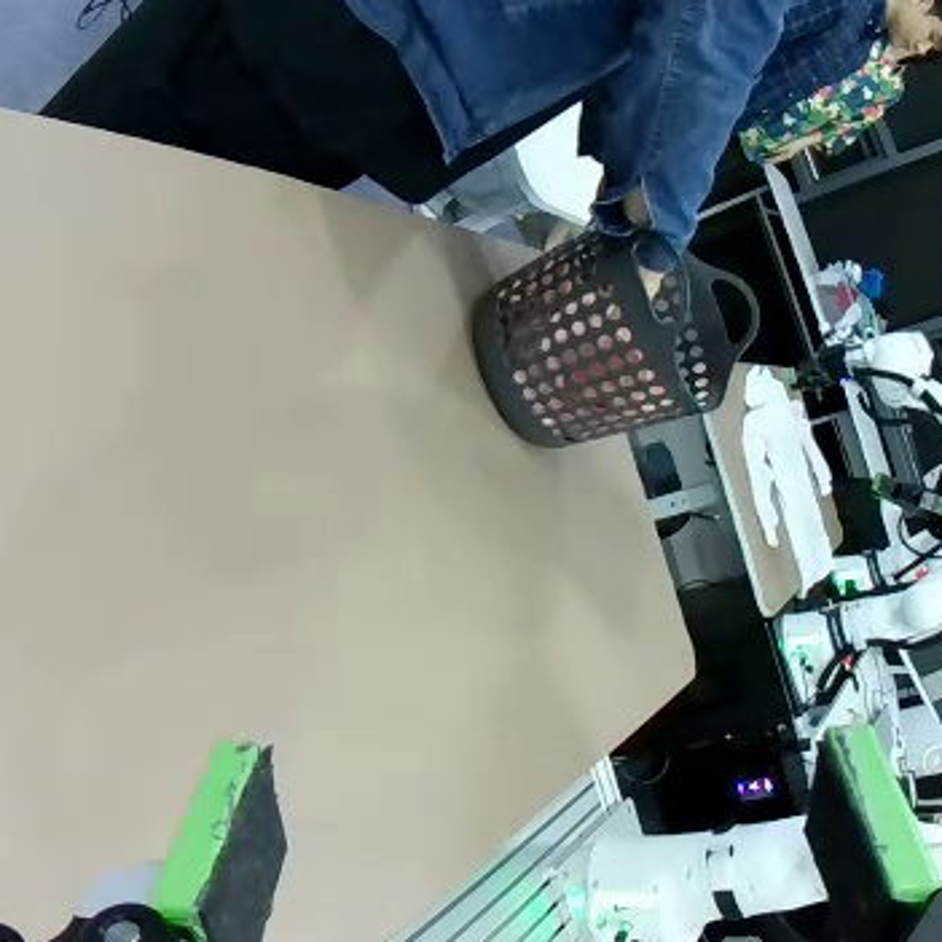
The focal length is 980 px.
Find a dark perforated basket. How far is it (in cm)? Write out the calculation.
Pixel: (586, 363)
Edges: (593, 235), (639, 425)
Apparent size = √((639 - 593)² + (425 - 235)²) = 195 px
Real size ≈ 20.0 cm
Distance = focal length × real size / apparent size = 980 × 20.0 / 195 = 100.5 cm
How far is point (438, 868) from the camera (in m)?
0.703
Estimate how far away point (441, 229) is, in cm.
99.2
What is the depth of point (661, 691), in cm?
116.6
